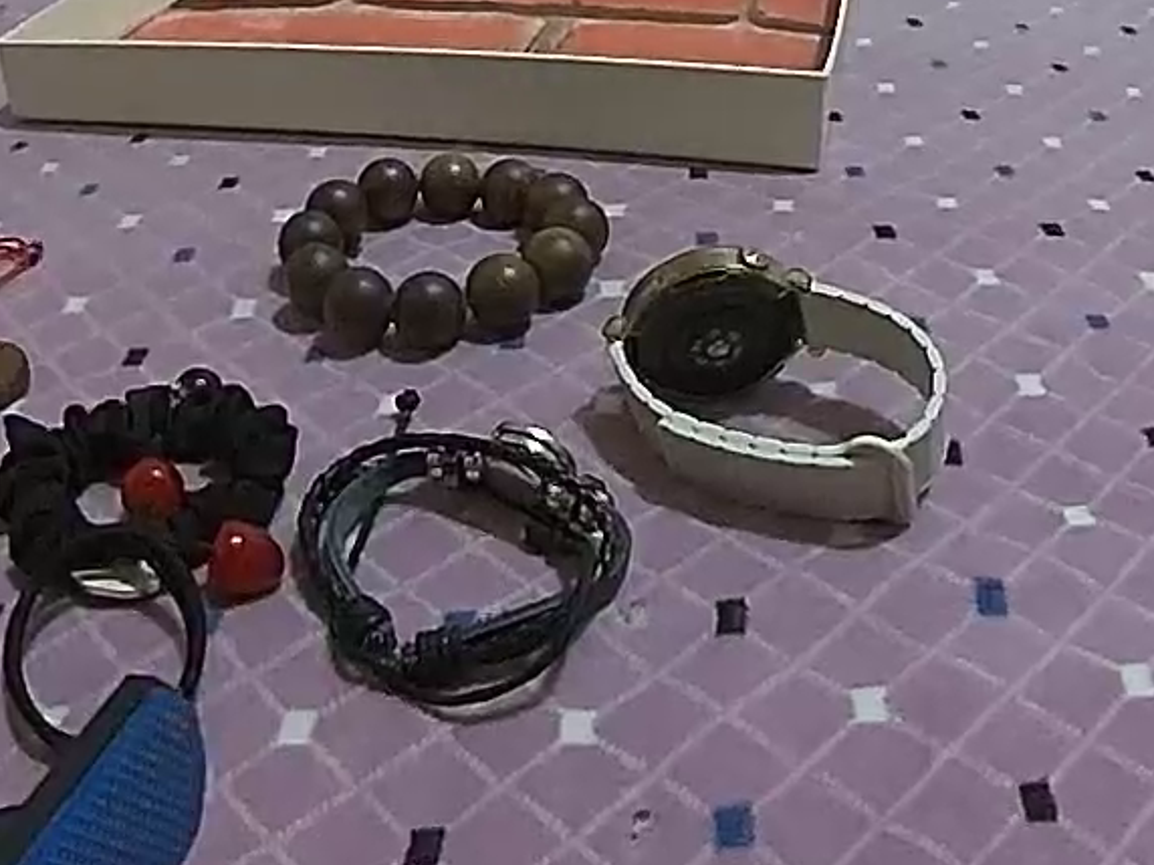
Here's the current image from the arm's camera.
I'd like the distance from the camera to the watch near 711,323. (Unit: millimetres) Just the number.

291

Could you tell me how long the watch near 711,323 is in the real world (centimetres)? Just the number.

8.3

